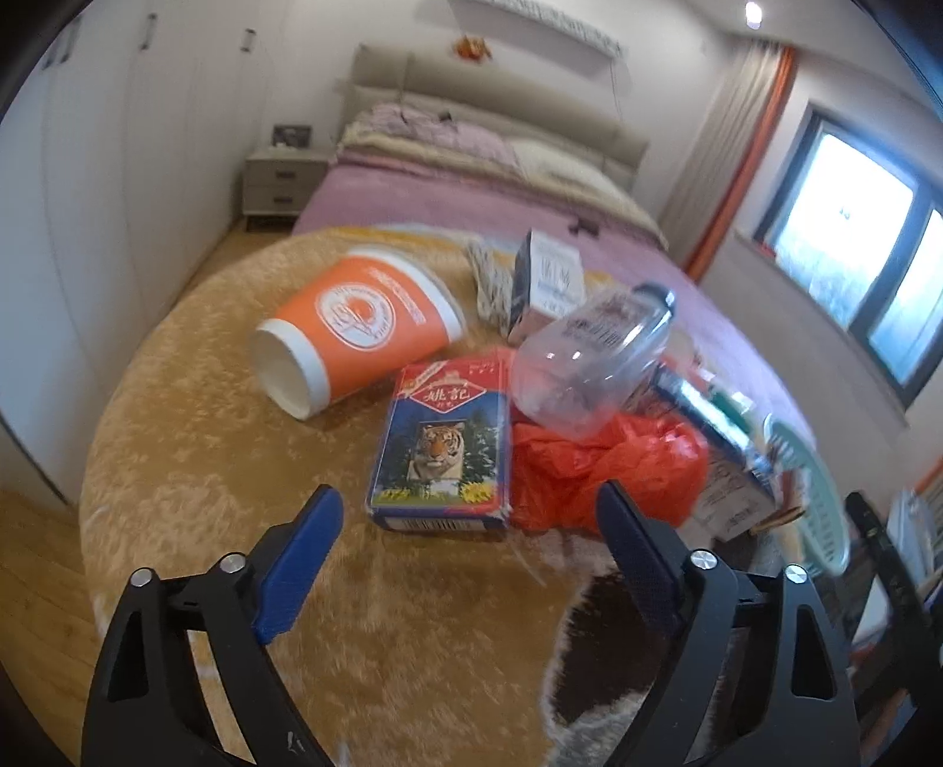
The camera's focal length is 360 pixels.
To shift a zoomed-in viewing window from the bottle at [574, 374] over to the orange paper cup at [375, 312], would the window move right or left?

left

Is the red plastic bag at [656, 456] closer to the image's left edge than to its right edge?

no

